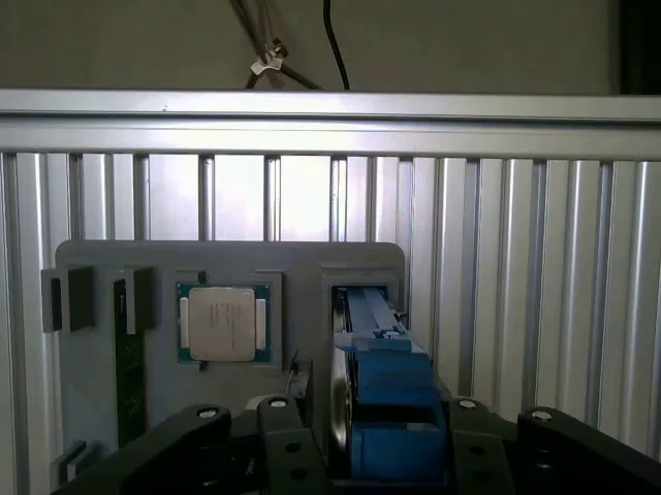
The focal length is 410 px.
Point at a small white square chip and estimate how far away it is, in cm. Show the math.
Position in the image: (221, 311)
Endpoints: (222, 287), (222, 360)
Size in pixels = 360 - 287 = 73 px
True size ≈ 4.2 cm
Depth = focal length × true size / size in pixels = 410 × 4.2 / 73 = 23.6 cm
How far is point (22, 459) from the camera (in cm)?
25.3
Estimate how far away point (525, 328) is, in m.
0.246
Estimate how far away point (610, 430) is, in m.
0.249
